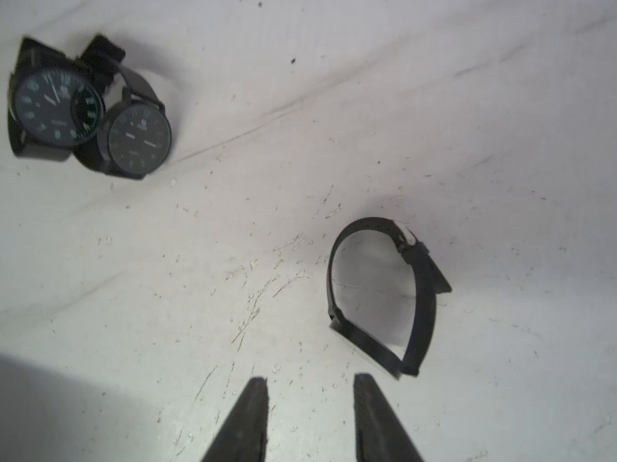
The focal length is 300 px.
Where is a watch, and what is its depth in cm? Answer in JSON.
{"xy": [128, 151], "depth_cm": 16.7}
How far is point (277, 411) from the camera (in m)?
0.174
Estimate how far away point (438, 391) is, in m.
0.168
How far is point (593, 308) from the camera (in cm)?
16.5
